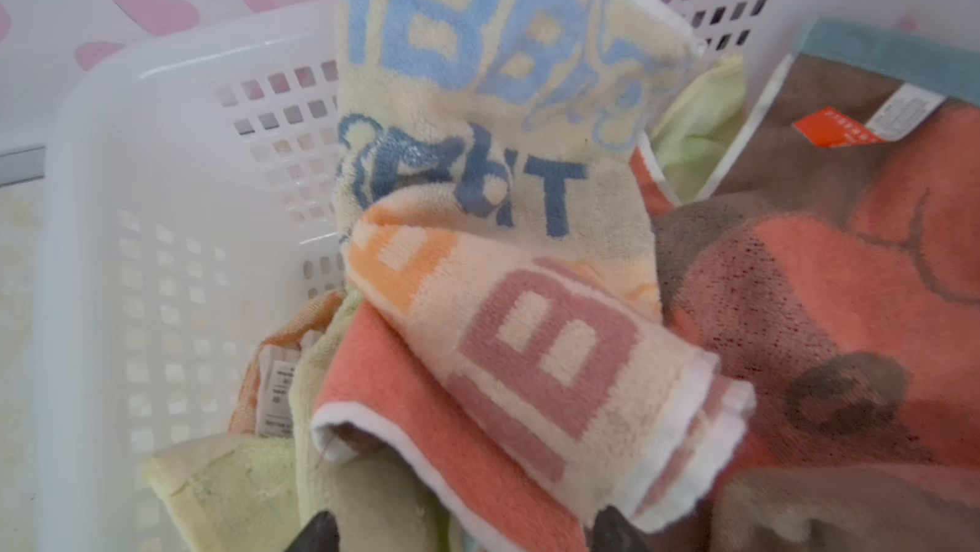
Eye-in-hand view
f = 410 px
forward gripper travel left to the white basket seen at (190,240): 97 millimetres
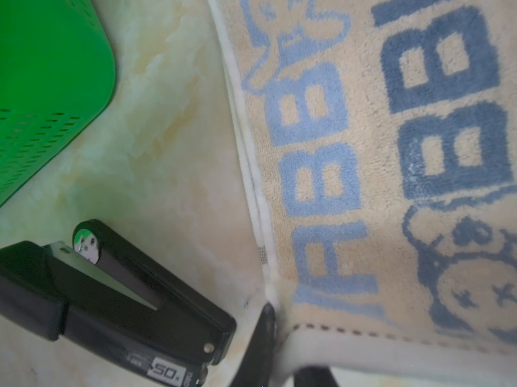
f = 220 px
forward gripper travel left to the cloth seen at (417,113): 42 millimetres
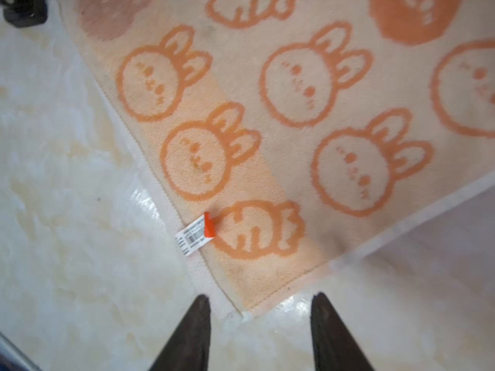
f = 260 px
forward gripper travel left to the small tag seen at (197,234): 77 millimetres
